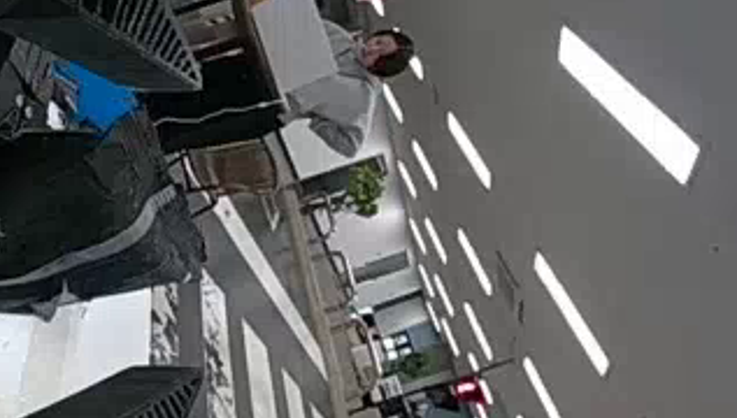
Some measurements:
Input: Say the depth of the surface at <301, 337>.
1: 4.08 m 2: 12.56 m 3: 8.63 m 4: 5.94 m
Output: 4
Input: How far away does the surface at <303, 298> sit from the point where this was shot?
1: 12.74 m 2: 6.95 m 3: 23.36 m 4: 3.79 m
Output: 2
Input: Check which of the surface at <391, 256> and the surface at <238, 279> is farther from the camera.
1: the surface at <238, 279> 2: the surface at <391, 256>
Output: 2
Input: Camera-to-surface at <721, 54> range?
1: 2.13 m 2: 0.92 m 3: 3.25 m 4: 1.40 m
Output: 1
